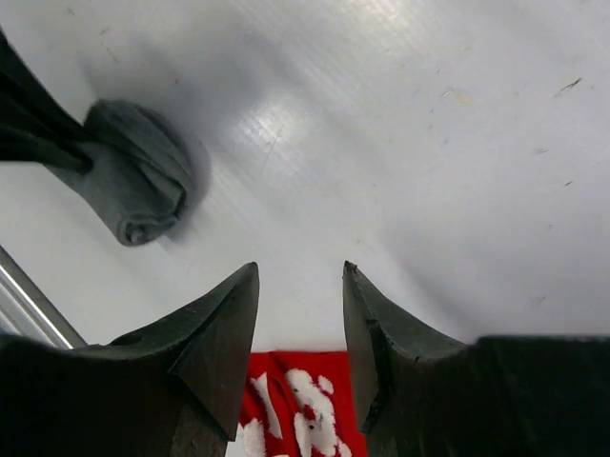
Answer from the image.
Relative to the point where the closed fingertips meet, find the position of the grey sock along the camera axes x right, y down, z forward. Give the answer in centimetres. (-10.2, -4.3, 7.9)
